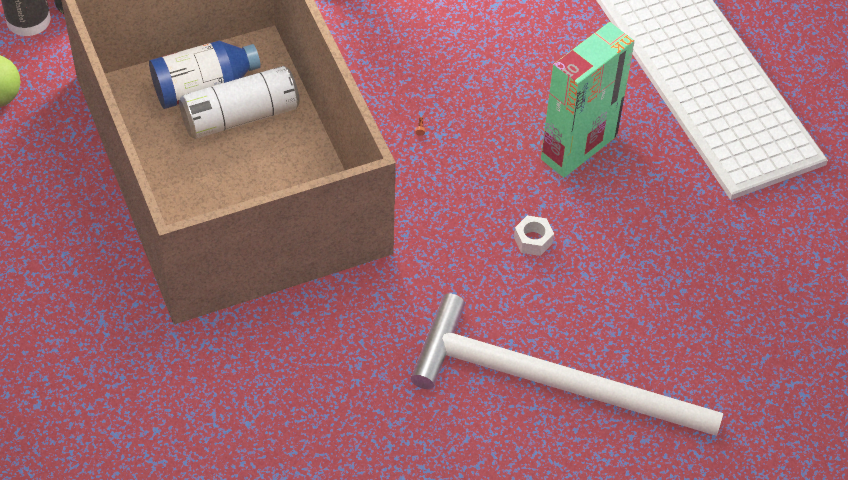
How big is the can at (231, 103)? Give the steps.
True span ≈ 13.9 cm
Opposite edges: (182, 118), (296, 85)
Span in the image = √((296 - 182)² + (118 - 85)²) = 119 px
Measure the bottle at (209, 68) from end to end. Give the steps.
True span ≈ 12.9 cm
Opposite edges: (154, 85), (257, 54)
Span in the image = √((257 - 154)² + (85 - 54)²) = 108 px
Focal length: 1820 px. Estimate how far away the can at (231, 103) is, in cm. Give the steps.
Depth = focal length · true span / span in the image = 1820 · 13.9 / 119 = 212.6 cm
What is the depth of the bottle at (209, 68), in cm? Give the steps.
Depth = focal length · true span / span in the image = 1820 · 12.9 / 108 = 217.4 cm
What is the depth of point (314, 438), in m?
1.923
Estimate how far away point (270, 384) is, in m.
1.960
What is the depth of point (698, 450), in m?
1.928
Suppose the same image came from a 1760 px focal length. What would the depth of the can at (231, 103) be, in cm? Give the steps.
Depth = focal length · true span / span in the image = 1760 · 13.9 / 119 = 205.6 cm
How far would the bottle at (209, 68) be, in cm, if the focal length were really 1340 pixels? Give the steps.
Depth = focal length · true span / span in the image = 1340 · 12.9 / 108 = 160.1 cm
